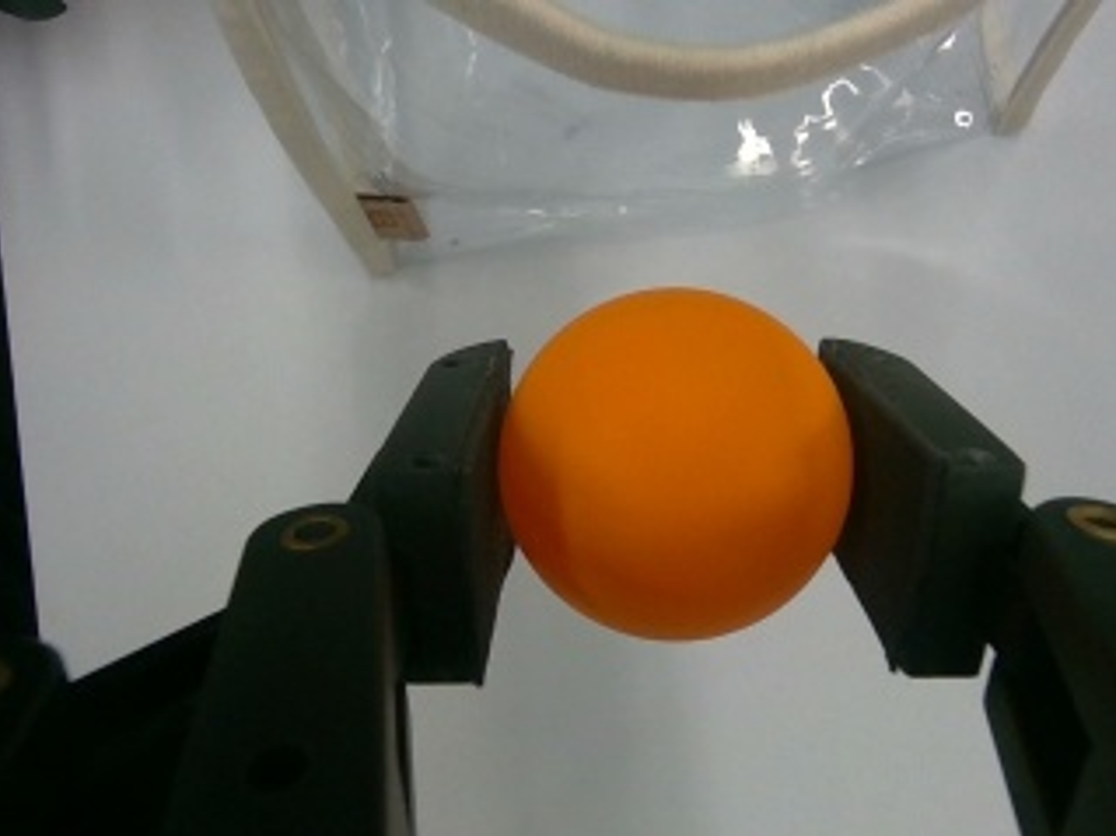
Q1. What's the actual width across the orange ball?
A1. about 4.1 cm

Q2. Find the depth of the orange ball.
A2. about 8.2 cm

